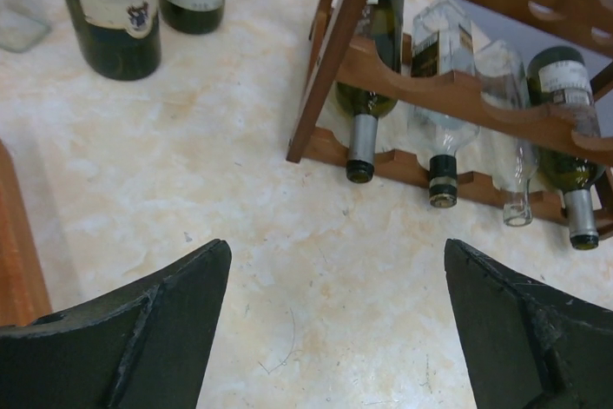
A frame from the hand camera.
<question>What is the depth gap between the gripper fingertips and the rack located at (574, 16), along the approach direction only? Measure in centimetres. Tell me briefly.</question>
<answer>17.0 centimetres or so.</answer>
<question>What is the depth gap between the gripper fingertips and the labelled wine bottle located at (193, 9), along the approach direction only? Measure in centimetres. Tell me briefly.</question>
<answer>34.3 centimetres or so.</answer>
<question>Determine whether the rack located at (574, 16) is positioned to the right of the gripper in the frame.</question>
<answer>Yes</answer>
